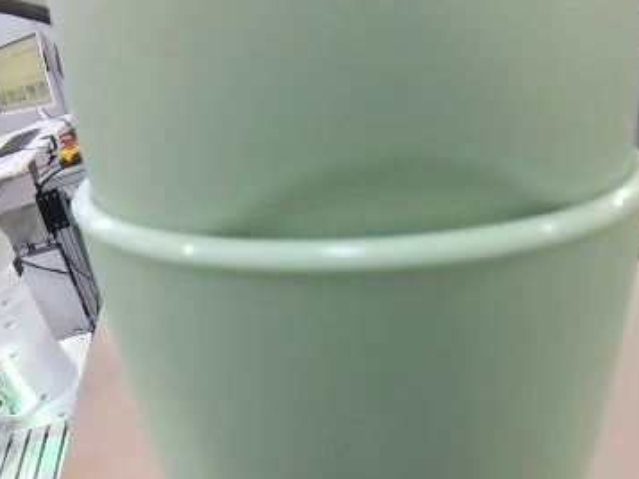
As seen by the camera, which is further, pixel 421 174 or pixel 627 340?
pixel 627 340

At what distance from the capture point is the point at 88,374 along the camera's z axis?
2.168ft

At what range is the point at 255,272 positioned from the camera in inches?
2.41

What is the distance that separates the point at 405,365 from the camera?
63mm

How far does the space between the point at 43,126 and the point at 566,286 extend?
3344mm

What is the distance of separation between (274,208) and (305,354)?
15 millimetres

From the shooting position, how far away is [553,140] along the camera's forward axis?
0.197 feet

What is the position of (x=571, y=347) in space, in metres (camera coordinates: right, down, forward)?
(0.029, 0.012, 0.068)

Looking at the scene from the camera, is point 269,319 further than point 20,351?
No

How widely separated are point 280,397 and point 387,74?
1.39 inches

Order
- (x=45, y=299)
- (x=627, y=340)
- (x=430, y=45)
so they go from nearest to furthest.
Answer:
1. (x=430, y=45)
2. (x=627, y=340)
3. (x=45, y=299)

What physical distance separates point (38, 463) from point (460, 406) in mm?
834

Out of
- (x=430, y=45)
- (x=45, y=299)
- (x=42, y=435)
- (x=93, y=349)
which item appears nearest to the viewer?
(x=430, y=45)

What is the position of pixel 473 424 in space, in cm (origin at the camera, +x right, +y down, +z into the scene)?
(1.7, 2.1, 6.8)

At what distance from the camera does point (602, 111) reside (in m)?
0.062

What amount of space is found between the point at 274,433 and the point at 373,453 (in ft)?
0.037

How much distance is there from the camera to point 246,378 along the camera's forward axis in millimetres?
67

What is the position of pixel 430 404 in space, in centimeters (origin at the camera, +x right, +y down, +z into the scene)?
(1.2, 1.8, 6.6)

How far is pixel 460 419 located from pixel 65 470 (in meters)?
0.547

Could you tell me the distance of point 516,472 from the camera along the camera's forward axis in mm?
74

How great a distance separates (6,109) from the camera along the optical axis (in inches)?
124.64

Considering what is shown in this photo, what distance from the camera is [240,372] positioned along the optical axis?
6.7cm

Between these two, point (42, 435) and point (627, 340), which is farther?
point (42, 435)
